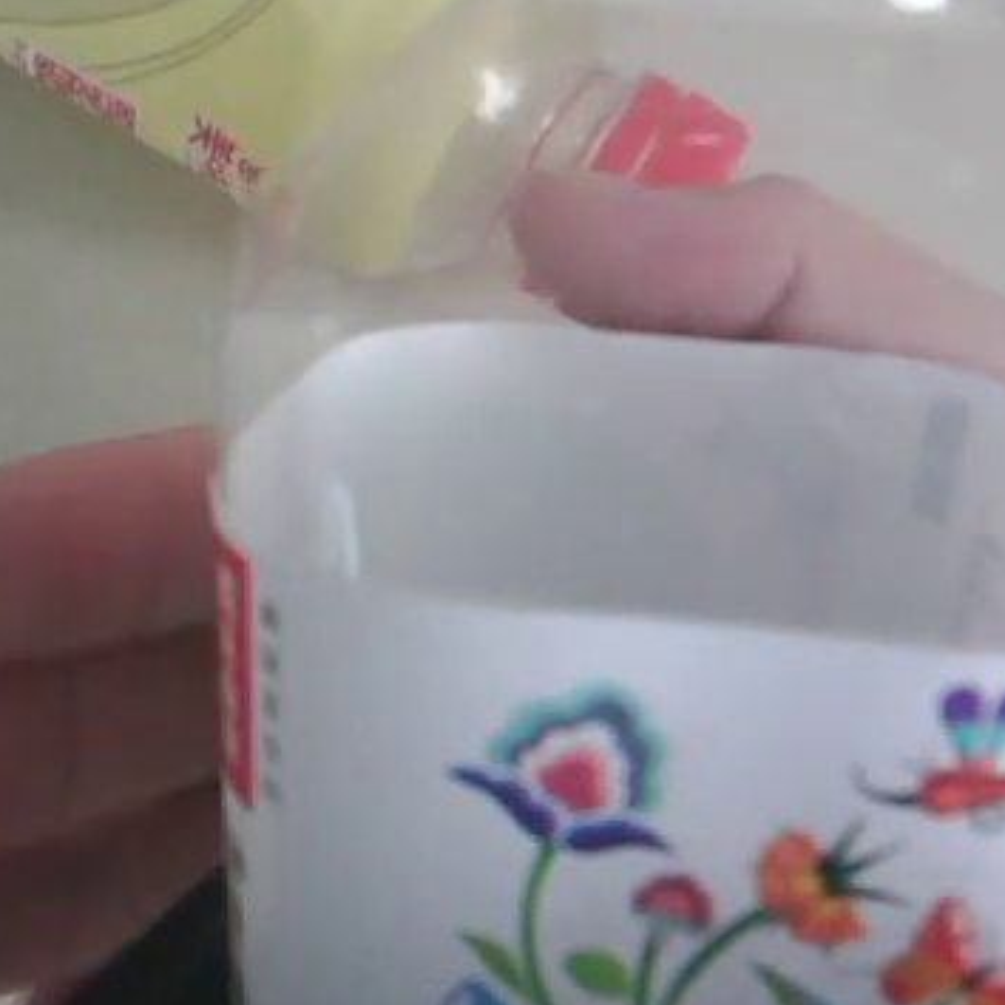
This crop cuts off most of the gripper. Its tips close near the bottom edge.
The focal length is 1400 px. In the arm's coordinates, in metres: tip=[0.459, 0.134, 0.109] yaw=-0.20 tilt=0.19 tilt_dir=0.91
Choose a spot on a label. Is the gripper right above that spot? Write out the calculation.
Label: pixel (708, 881)
Spot straight below the gripper: (550, 619)
Error right in the picture: about -0.002 m
Error up in the picture: about 0.026 m (measured in the arm's xy plane; from this camera angle, the point appears below the landing spot)
Picture right, in the arm's axes = (cos(yaw), sin(yaw)) = (cos(-0.20), sin(-0.20)) = (0.980, -0.199)
Picture up, in the arm's axes = (-sin(yaw), cos(yaw)) = (0.199, 0.980)
Move = error right * picture right + error up * picture up = -0.002 * (0.980, -0.199) + 0.026 * (0.199, 0.980) = (0.003, 0.026) m
Target = tip + move = (0.459, 0.134) + (0.003, 0.026) = (0.462, 0.160) m
Length of the move = sqrt(0.003^2 + 0.026^2) = 0.026 m
Lined up (within 0.02 m)? 0.026 >= 0.02, so no
